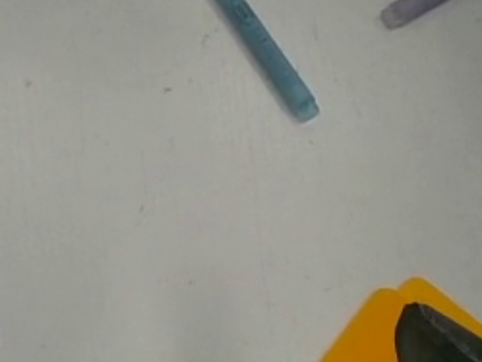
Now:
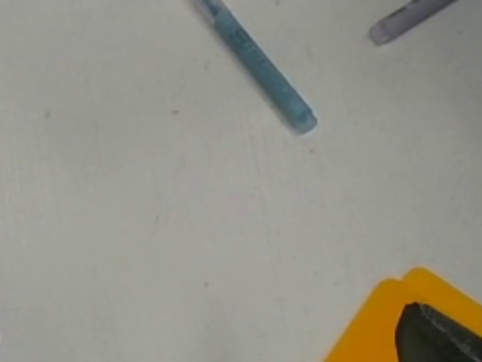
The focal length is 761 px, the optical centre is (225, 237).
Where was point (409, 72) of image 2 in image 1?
[421, 61]
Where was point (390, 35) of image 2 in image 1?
[402, 19]
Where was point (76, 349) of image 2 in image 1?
[48, 345]
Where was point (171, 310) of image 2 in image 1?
[152, 308]
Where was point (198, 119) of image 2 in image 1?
[192, 98]
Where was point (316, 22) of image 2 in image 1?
out of view
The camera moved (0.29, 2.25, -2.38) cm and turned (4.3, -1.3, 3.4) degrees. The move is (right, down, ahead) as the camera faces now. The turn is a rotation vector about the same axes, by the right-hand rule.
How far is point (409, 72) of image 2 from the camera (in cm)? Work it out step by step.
In image 1: (421, 61)
Lens distortion: small
Corrected for the turn = (421, 61) rotated by (-4.3, 1.3, -3.4) degrees = (427, 108)
Disparity in y = 108 - 72 = 36 px
Pixels from centre = 108 - 237 = -129 px
Depth = (focal length · move down - pixels from centre · move ahead) / disparity = (761 · 2.25 - (-129) · (-2.38)) / 36 = (1712.25 - 307.02) / 36 = 1405.23 / 36 = 39.0 cm
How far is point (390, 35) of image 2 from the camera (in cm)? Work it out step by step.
In image 1: (402, 19)
Lens distortion: small
Corrected for the turn = (402, 19) rotated by (-4.3, 1.3, -3.4) degrees = (405, 68)
Disparity in y = 68 - 35 = 33 px
Pixels from centre = 68 - 237 = -169 px
Depth = (focal length · move down - pixels from centre · move ahead) / disparity = (761 · 2.25 - (-169) · (-2.38)) / 33 = (1712.25 - 402.22) / 33 = 1310.03 / 33 = 39.7 cm
